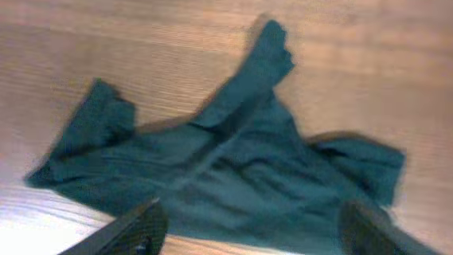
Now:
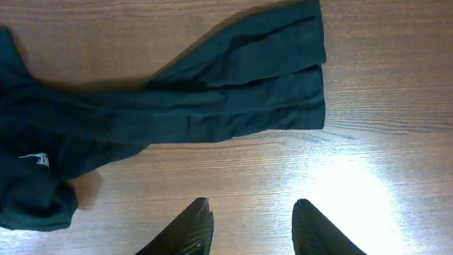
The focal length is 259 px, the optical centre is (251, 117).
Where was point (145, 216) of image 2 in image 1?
out of view
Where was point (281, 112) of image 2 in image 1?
[320, 236]
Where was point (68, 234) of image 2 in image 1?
out of view
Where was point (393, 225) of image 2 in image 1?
out of view
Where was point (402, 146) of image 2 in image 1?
out of view
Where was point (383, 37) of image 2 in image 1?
[426, 185]
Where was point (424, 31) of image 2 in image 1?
out of view
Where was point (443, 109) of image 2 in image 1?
out of view
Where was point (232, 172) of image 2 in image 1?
out of view
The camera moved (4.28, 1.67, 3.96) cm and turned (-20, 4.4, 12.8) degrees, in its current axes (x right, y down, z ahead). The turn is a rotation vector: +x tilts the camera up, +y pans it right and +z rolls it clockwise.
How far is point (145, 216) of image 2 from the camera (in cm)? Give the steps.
Same point in image 1: out of view, so can't triangulate
Estimated depth ≈ 36.1 cm
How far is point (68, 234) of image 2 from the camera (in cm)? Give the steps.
Same point in image 1: out of view, so can't triangulate
Estimated depth ≈ 36.0 cm
